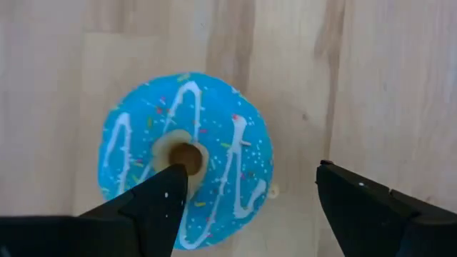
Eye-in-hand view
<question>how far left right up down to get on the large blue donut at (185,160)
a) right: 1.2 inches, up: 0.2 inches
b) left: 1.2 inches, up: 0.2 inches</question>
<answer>b) left: 1.2 inches, up: 0.2 inches</answer>
